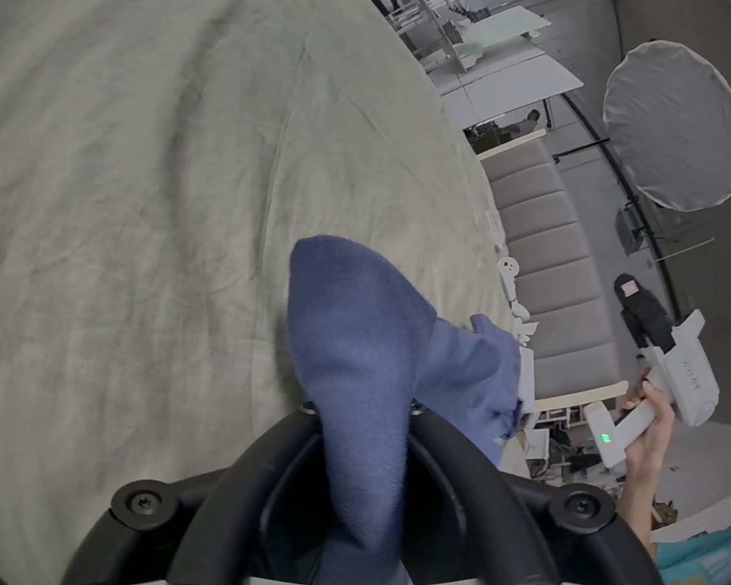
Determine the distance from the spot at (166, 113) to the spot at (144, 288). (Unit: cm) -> 7.0 centimetres.
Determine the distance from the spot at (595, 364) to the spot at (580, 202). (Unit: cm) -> 773.4 centimetres.
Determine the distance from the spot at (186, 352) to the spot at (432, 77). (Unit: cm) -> 455.3 centimetres.
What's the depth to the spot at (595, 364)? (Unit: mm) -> 782 millimetres.
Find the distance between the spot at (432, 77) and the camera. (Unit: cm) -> 324.6 centimetres.
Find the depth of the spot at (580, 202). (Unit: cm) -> 604.3 centimetres.
